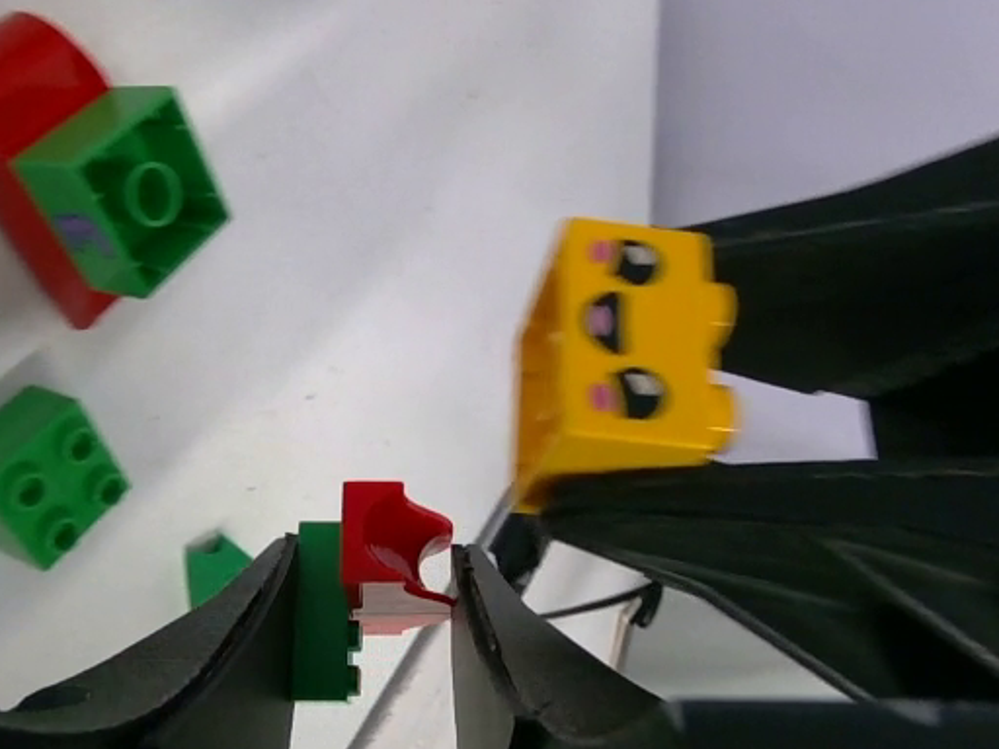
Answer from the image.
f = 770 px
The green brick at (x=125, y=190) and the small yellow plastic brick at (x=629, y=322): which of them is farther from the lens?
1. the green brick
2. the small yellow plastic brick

1.

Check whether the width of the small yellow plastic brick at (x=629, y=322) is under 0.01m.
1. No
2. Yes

1.

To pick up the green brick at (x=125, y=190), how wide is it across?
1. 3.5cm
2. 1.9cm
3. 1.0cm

1.

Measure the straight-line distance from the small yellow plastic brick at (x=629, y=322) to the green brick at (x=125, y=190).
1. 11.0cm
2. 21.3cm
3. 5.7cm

1.

